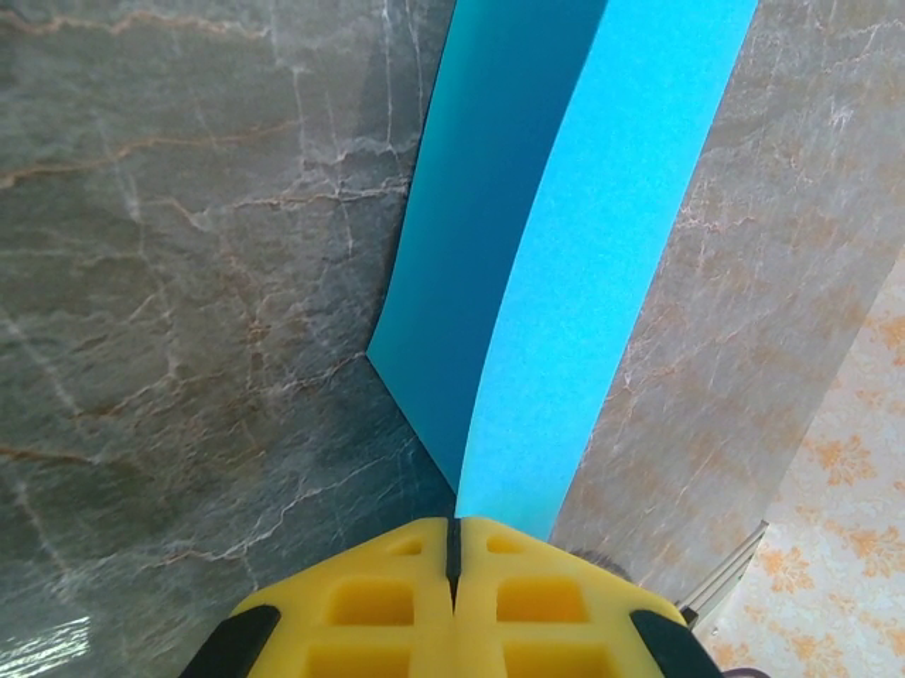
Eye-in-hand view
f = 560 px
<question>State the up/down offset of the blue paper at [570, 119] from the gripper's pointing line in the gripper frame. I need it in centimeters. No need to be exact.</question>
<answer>Moving 7 cm up aligns it.</answer>
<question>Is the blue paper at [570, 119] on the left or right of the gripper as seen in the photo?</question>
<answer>The answer is right.</answer>
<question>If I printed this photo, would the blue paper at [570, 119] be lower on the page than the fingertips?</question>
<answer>No.</answer>
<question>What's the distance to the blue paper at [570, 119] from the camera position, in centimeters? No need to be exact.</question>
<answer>About 8 cm.</answer>
